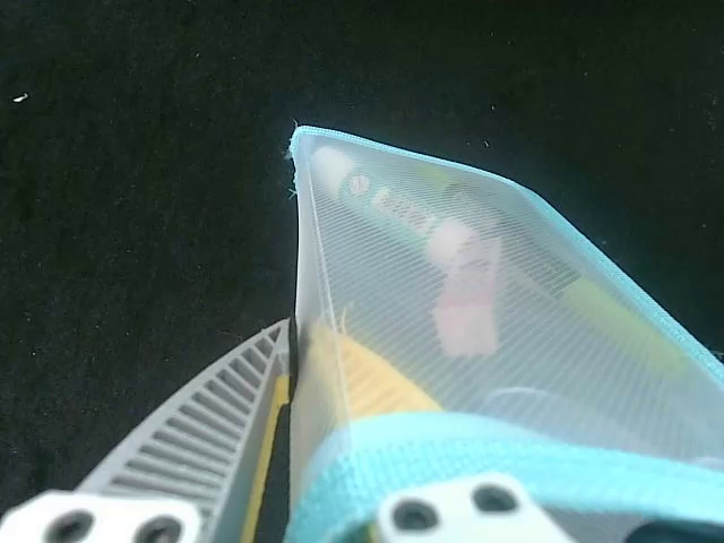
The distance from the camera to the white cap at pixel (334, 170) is 9.5 inches.
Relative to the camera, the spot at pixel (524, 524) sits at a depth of 2.7 inches.
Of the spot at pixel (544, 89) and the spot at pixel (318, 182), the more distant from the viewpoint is the spot at pixel (544, 89).
